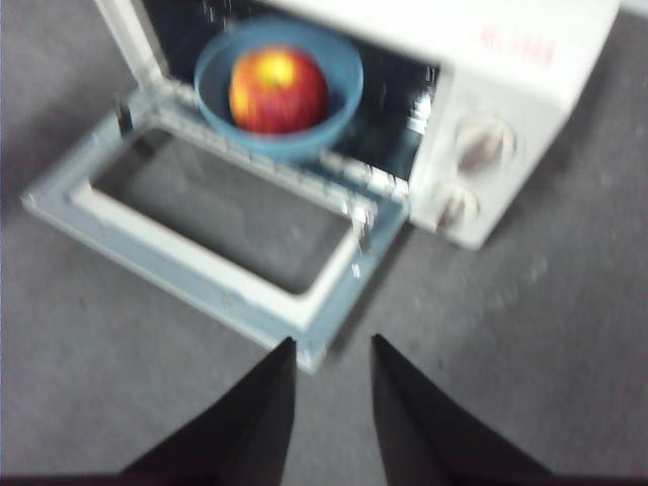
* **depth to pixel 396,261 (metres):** 0.409
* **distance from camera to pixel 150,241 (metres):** 0.386
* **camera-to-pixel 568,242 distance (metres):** 0.418
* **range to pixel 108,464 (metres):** 0.333
